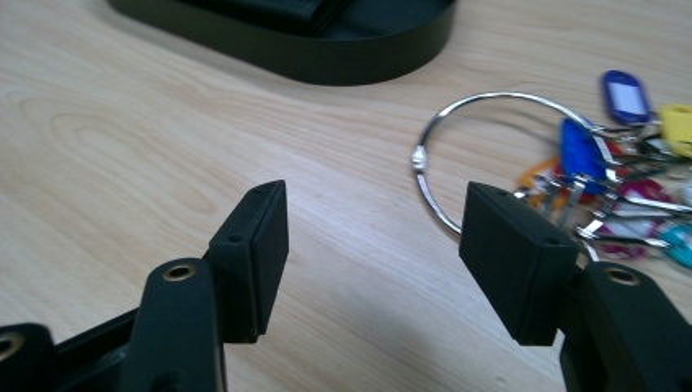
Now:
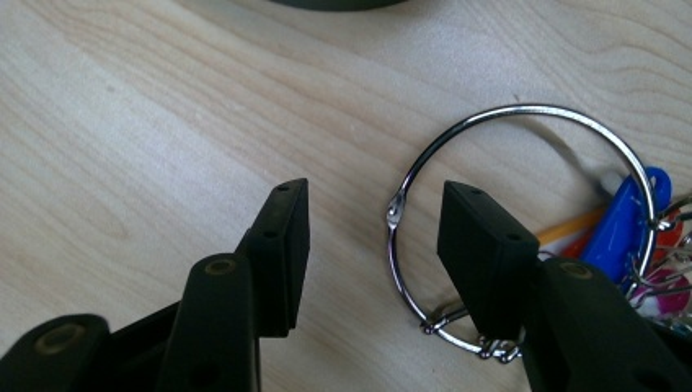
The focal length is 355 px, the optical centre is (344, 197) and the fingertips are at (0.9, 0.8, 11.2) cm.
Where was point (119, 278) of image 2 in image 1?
[198, 243]
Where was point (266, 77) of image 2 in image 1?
[319, 114]
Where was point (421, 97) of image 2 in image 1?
[418, 114]
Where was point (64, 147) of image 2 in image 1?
[180, 161]
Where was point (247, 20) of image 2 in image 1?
[307, 93]
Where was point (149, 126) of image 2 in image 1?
[241, 144]
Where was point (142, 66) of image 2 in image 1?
[243, 117]
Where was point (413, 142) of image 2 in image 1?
[418, 133]
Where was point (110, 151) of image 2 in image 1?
[212, 159]
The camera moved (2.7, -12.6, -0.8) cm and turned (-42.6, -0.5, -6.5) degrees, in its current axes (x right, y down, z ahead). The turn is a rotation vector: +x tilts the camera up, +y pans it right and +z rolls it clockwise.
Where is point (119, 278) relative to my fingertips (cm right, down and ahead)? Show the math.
Match in image 1: (198, 243)
Lens distortion: small
Corrected for the turn = (198, 243) rotated by (42.6, 0.5, 6.5) degrees = (180, -76)
Shift in y = -76 − 278 = -354 px
Pixels from centre = -76 − 197 = -273 px
Depth = (focal length × move down − pixels from centre × move ahead) / shift = (355 × (-12.6) − (-273) × (-0.8)) / (-354) = (-4473 − 218.4) / (-354) = -4691.4 / (-354) = 13.3 cm
Right of the camera = (x − centre x) × depth / focal length = (119 − 344) × 13.3 / 355 = -8.4 cm
Down from the camera = (y − centre y) × depth / focal length = (278 − 197) × 13.3 / 355 = 3.0 cm
Offset = (right, down, depth) − fingertips = (-8.4, 3.0, 13.3) − (0.9, 0.8, 11.2) = (-9.3, 2.2, 2.1) cm
Is that point where the fingertips would close? no
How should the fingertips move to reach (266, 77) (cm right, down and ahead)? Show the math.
Match in image 1: (319, 114)
Lens distortion: small
Corrected for the turn = (319, 114) rotated by (42.6, 0.5, 6.5) degrees = (345, -329)
Shift in y = -329 − 77 = -406 px
Pixels from centre = -329 − 197 = -526 px
Depth = (focal length × move down − pixels from centre × move ahead) / shift = (355 × (-12.6) − (-526) × (-0.8)) / (-406) = (-4473 − 420.8) / (-406) = -4893.8 / (-406) = 12.1 cm
Right of the camera = (x − centre x) × depth / focal length = (266 − 344) × 12.1 / 355 = -2.7 cm
Down from the camera = (y − centre y) × depth / focal length = (77 − 197) × 12.1 / 355 = -4.1 cm
Offset = (right, down, depth) − fingertips = (-2.7, -4.1, 12.1) − (0.9, 0.8, 11.2) = (-3.6, -4.9, 0.9) cm
Is that point where the fingertips would close? no
